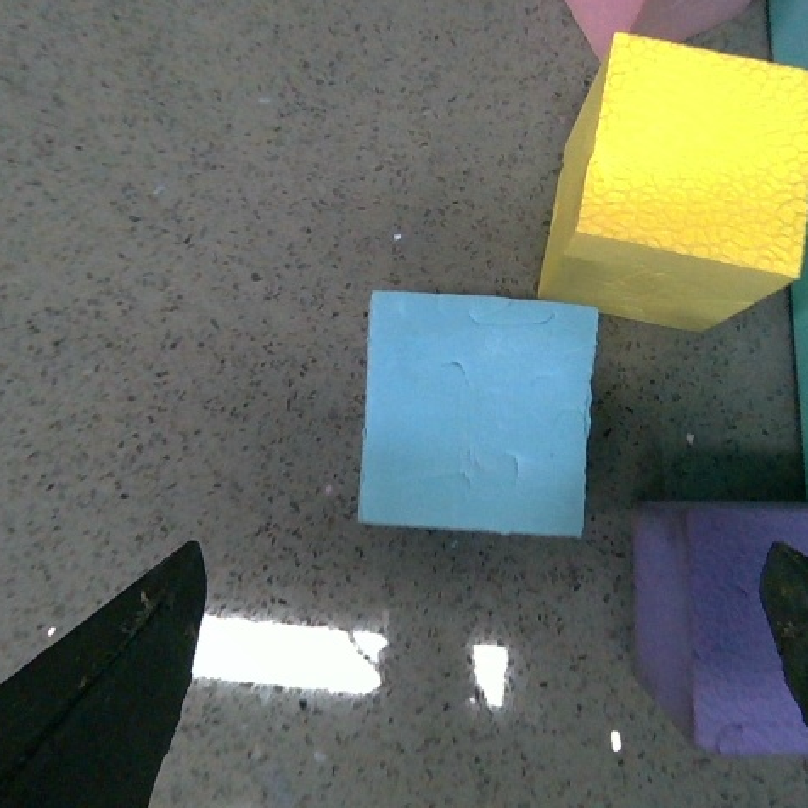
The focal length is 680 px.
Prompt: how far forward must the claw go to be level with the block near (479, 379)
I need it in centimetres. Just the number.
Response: 6.9

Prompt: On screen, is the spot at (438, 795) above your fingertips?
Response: no

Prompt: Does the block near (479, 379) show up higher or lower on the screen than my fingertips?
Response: higher

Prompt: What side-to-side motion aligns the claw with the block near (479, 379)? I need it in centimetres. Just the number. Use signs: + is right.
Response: 0.7

